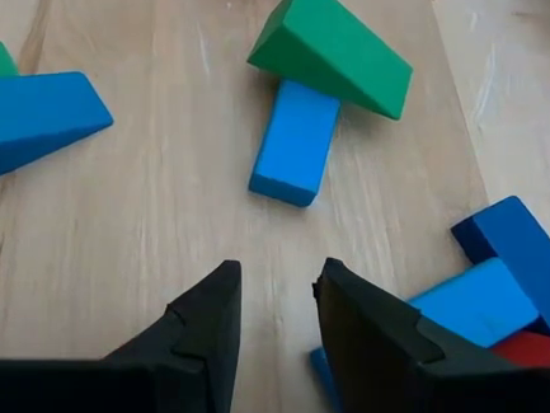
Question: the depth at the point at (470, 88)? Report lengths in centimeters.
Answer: 20.1 cm.

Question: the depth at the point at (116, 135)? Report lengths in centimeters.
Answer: 15.7 cm.

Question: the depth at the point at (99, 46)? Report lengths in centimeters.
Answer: 17.2 cm.

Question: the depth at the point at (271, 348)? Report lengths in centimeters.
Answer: 13.8 cm.

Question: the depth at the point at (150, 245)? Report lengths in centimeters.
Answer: 14.3 cm.

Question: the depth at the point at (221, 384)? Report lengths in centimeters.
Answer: 7.0 cm.

